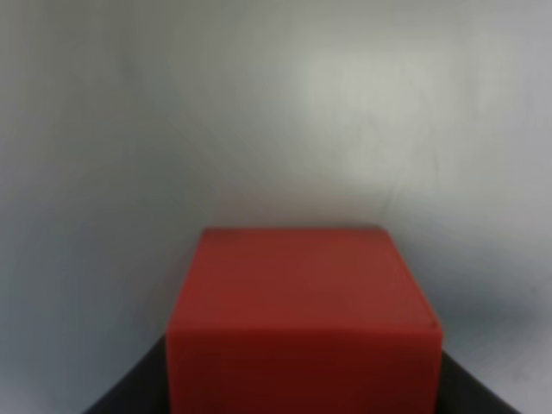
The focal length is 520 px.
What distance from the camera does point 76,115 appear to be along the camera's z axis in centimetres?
10.9

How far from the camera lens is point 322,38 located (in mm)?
106

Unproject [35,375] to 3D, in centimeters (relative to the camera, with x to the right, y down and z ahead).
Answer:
(-6.0, 4.3, 13.3)

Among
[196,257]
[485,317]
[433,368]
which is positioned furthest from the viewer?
[485,317]

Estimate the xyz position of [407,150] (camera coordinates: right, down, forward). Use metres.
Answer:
(0.029, -0.012, 0.116)

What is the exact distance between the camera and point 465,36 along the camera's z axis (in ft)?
0.35

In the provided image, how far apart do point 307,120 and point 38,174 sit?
0.06m

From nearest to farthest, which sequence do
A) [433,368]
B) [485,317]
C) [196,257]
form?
[433,368], [196,257], [485,317]

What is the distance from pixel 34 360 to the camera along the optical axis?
5.17 inches

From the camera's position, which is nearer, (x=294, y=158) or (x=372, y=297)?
(x=372, y=297)

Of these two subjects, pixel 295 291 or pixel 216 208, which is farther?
pixel 216 208

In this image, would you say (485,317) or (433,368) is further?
(485,317)

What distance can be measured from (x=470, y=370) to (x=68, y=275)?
0.10 metres

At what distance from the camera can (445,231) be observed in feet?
0.40

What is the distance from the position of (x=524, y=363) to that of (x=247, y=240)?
0.264 feet

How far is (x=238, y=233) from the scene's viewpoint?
0.12 m

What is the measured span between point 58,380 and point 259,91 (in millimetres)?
89

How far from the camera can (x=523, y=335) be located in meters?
0.13

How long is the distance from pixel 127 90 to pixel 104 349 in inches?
2.54

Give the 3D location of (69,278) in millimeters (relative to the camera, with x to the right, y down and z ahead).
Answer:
(-48, 17, 123)

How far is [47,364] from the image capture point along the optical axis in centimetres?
13.2

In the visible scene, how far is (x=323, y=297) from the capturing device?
9.1 centimetres
